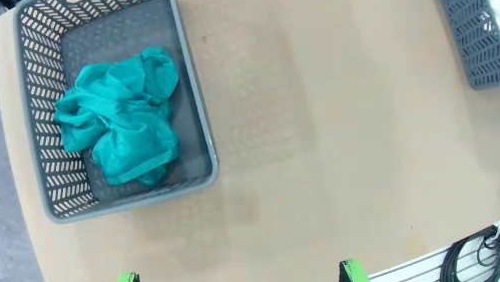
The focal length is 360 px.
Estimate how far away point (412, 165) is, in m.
0.497
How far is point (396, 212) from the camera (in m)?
0.500
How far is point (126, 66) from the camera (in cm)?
44.1
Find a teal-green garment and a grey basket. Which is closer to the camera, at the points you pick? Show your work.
Teal-green garment: at (116, 110), depth ≈ 39.9 cm
Grey basket: at (114, 11), depth ≈ 51.6 cm
Compare the depths: 39.9 < 51.6
Answer: teal-green garment
